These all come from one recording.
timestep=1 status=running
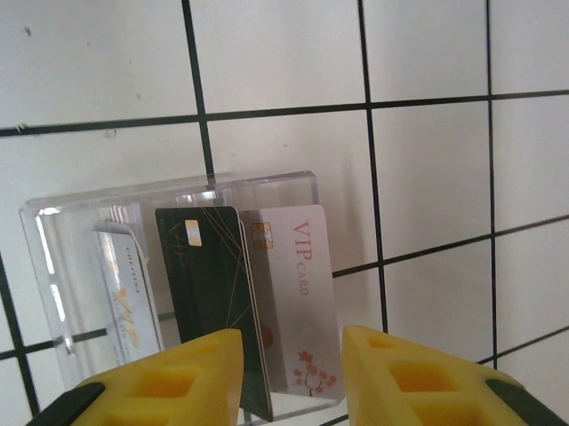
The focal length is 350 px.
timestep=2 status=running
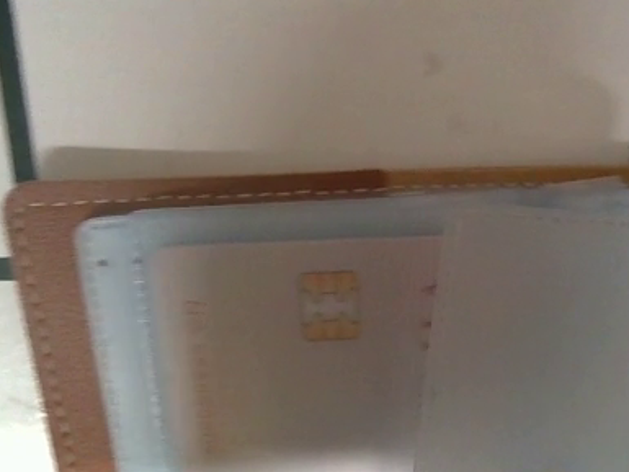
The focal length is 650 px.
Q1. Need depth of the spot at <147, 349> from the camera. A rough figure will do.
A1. I'd estimate 11 cm.

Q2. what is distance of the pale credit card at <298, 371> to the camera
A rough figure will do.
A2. Estimated at 10 cm.

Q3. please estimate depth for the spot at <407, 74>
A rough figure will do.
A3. I'd estimate 10 cm.

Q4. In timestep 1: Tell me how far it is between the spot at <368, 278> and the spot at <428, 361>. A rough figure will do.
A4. Best guess: 16 cm.

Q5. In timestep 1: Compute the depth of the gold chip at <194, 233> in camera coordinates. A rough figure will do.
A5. Around 14 cm.

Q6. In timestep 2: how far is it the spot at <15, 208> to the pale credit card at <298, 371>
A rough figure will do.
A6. That's roughly 5 cm.

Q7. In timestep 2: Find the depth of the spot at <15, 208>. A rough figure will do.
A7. 11 cm.

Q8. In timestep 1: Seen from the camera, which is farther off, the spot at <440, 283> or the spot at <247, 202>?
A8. Farther: the spot at <440, 283>

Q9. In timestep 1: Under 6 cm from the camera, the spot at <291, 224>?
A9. no

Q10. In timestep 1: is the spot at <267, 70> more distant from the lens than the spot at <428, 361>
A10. yes

